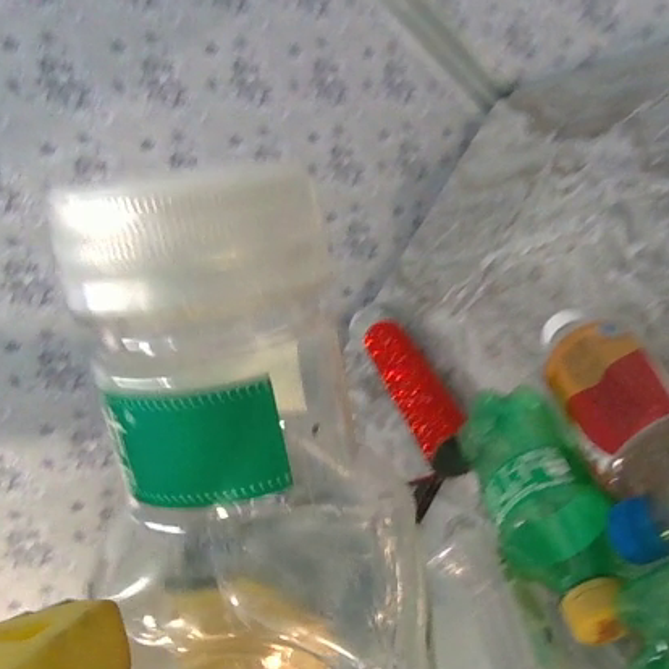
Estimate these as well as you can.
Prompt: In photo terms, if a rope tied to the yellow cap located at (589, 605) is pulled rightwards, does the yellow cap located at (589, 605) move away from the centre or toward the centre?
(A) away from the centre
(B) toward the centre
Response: A

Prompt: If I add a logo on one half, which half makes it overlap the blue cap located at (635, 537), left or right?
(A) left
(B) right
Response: B

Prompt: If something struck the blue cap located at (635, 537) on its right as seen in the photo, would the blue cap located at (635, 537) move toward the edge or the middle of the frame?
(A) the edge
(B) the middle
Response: B

